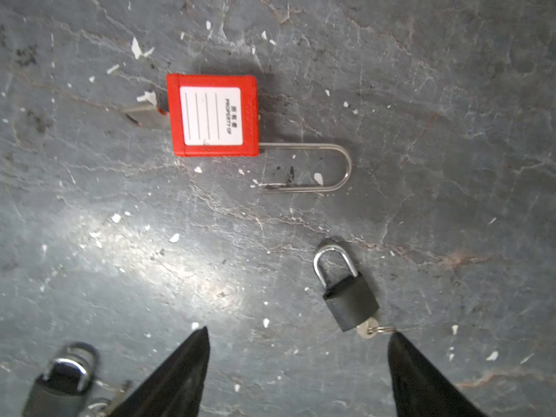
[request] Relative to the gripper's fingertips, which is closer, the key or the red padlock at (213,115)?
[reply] The red padlock
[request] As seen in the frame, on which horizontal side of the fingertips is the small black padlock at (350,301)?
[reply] Right
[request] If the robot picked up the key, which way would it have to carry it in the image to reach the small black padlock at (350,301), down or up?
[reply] Down
